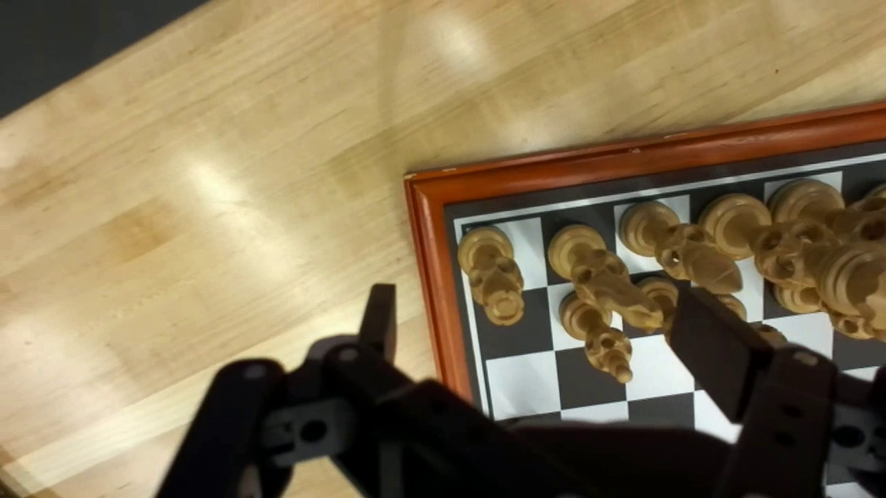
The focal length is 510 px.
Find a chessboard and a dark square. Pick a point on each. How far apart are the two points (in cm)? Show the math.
Chessboard: pixel (515, 365), depth: about 29.8 cm
Dark square: pixel (668, 410), depth: about 30.8 cm
Difference in the image plane: about 9.9 cm
Depth difference = 30.8 - 29.8 = 1.0 cm
Total distance = sqrt(difference in the image plane^2 + depth difference^2) = sqrt(9.9^2 + 1.0^2) = 10.0 cm
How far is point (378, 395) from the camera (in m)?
0.097
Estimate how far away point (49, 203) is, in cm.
28.9
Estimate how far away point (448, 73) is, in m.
0.273
